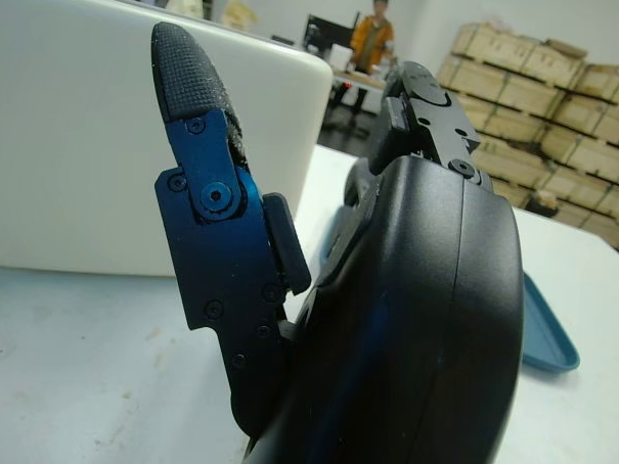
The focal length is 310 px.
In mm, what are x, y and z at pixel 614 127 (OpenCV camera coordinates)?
(2041, -702, 2028)

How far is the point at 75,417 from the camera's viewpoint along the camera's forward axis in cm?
13.5

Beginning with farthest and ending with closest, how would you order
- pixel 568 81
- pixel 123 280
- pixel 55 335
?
pixel 568 81 > pixel 123 280 > pixel 55 335

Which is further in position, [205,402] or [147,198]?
[147,198]

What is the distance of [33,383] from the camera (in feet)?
0.461

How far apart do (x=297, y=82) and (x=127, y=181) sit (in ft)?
0.367

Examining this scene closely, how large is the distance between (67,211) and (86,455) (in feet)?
0.415

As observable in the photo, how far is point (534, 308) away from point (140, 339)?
37.0cm

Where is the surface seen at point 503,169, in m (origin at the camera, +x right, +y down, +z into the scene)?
(1.527, -0.495, 2.433)

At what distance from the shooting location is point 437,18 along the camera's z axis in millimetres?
2874

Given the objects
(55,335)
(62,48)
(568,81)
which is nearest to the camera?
(62,48)

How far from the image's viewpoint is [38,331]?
0.526 feet

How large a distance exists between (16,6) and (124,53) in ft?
0.143

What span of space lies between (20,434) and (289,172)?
0.594 ft

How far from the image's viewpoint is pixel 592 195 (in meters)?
2.227

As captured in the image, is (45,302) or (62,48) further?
(45,302)

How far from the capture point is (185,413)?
0.146 metres

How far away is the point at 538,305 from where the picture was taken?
332 millimetres

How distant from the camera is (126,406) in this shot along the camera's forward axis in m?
0.142

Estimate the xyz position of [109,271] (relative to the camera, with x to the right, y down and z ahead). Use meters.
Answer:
(-0.130, 0.026, 0.197)

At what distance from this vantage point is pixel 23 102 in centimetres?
14.0

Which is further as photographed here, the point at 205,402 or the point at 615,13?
the point at 615,13

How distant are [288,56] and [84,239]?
0.162 meters
